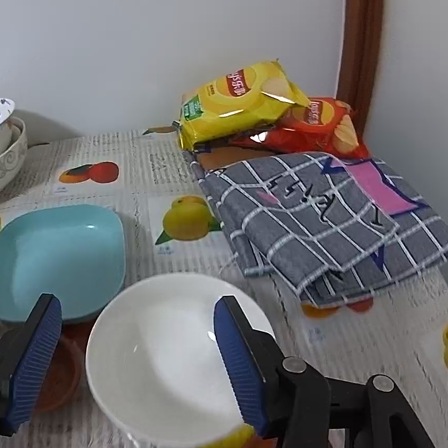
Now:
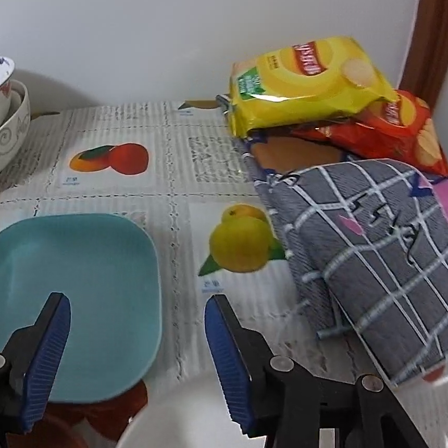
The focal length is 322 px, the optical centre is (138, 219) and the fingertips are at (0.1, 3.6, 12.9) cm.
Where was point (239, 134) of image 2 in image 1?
[187, 147]
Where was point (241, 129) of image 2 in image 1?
[188, 143]
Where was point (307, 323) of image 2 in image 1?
[238, 269]
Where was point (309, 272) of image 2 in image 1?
[234, 231]
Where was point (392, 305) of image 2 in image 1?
[304, 249]
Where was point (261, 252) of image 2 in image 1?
[202, 226]
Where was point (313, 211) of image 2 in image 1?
[233, 188]
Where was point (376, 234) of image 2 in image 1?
[291, 203]
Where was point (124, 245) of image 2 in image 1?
[100, 224]
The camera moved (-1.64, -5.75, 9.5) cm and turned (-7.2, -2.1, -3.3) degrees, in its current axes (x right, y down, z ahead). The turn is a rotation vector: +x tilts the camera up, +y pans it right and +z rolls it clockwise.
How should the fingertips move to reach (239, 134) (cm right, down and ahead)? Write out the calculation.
Match in image 1: (187, 147)
Lens distortion: too large to triangulate
Depth ≈ 31.7 cm
Right of the camera ≈ 10.6 cm
Down from the camera ≈ -9.0 cm
From the fingertips = (right, down, depth) - fingertips = (10.6, -9.0, 31.7) - (0.1, 3.6, 12.9) = (10.5, -12.6, 18.8) cm
Is that point where the fingertips would close? no
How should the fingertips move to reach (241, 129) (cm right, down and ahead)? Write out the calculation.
Match in image 1: (188, 143)
Lens distortion: too large to triangulate
Depth ≈ 31.2 cm
Right of the camera ≈ 10.8 cm
Down from the camera ≈ -9.3 cm
From the fingertips = (right, down, depth) - fingertips = (10.8, -9.3, 31.2) - (0.1, 3.6, 12.9) = (10.7, -12.9, 18.3) cm
Is that point where the fingertips would close? no
